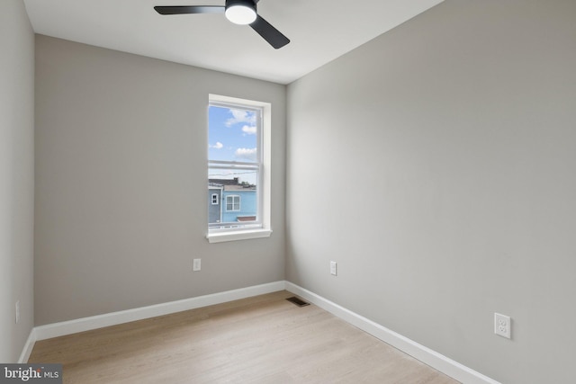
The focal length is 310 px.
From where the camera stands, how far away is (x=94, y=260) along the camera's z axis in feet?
8.95

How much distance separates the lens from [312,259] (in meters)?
3.34

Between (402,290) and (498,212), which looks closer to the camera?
(498,212)

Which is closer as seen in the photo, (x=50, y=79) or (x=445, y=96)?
(x=445, y=96)

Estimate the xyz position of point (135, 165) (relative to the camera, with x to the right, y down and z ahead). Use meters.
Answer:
(-1.42, -0.25, 2.89)

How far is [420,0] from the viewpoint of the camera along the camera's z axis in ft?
6.66

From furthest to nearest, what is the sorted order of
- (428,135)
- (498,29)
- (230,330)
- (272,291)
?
(272,291), (230,330), (428,135), (498,29)

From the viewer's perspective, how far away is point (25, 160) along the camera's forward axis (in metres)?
2.20

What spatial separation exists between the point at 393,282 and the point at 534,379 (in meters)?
0.96

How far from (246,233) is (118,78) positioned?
1.95 m

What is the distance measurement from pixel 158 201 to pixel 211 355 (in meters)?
1.49

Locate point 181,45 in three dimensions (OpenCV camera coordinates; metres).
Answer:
(-0.92, -1.27, 2.69)

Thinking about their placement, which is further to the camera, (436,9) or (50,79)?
(50,79)

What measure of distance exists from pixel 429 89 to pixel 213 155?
2.24 metres

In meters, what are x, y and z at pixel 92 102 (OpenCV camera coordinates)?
(-1.70, -0.78, 2.70)

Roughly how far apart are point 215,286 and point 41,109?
223 cm

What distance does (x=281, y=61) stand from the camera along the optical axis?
3.05m

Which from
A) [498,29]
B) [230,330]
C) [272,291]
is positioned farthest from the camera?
[272,291]

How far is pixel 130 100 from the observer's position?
9.37 ft

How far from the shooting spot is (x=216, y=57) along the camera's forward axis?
2934 mm

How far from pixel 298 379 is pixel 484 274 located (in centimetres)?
133

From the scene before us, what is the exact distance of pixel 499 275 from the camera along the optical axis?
70.8 inches

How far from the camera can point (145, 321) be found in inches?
113
